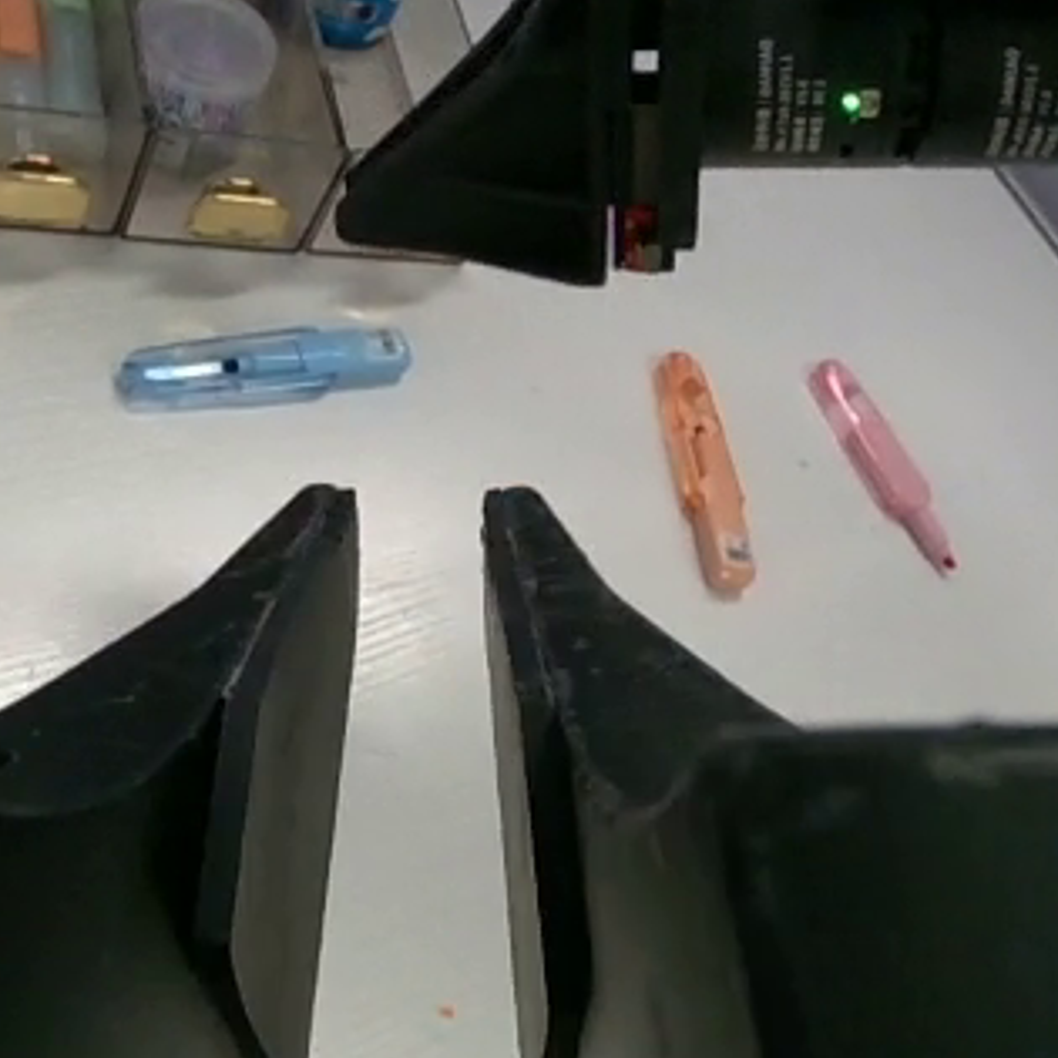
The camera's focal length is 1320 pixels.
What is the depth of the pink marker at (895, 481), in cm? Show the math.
Physical span ≈ 11.4 cm
Edges: (818, 366), (952, 567)
Apparent span = √((952 − 818)² + (567 − 366)²) = 242 px
Distance = focal length × physical span / apparent span = 1320 × 11.4 / 242 = 62.2 cm
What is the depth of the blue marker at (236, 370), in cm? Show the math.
Physical span ≈ 11.8 cm
Edges: (115, 384), (409, 351)
Apparent span = √((409 − 115)² + (384 − 351)²) = 296 px
Distance = focal length × physical span / apparent span = 1320 × 11.8 / 296 = 52.6 cm
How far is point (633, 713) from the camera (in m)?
0.081
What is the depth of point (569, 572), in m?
0.112
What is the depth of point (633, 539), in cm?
54.9
